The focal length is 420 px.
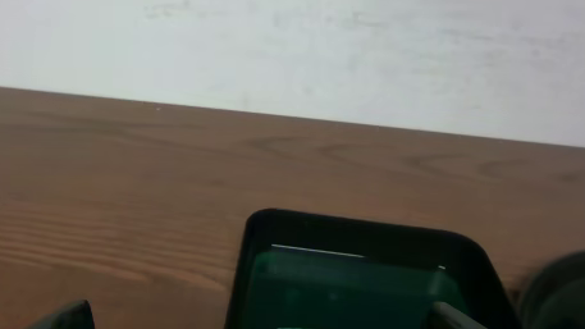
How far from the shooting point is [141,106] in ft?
1.942

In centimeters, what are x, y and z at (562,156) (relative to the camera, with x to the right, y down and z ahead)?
(37.5, -1.0, 60.9)

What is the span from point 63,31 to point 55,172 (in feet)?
0.815

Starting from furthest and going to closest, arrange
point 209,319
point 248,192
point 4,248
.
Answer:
point 248,192 > point 4,248 > point 209,319

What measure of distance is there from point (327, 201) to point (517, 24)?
14.00 inches

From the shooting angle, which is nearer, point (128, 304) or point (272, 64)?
point (128, 304)

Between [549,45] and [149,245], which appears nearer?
[149,245]

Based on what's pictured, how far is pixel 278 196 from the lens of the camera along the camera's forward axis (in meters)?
0.437

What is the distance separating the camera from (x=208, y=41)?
0.569 m

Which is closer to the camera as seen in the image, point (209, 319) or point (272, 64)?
point (209, 319)

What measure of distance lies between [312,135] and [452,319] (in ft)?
1.626

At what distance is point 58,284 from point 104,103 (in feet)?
1.181

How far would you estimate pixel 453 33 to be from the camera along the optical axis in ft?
1.854

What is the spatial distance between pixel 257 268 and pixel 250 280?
1.7cm

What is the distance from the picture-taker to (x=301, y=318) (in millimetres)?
299

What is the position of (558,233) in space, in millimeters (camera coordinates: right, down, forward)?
(270, 71, 441)

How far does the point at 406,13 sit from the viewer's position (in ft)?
1.811

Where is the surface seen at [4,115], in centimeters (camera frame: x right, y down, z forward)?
(-38.1, -6.5, 51.9)

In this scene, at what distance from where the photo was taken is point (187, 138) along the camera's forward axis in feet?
1.712

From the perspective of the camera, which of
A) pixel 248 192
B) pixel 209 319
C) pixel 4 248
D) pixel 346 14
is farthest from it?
pixel 346 14

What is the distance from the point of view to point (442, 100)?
23.98 inches

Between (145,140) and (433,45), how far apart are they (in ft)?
1.301

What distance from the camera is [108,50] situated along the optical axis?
1.885 feet
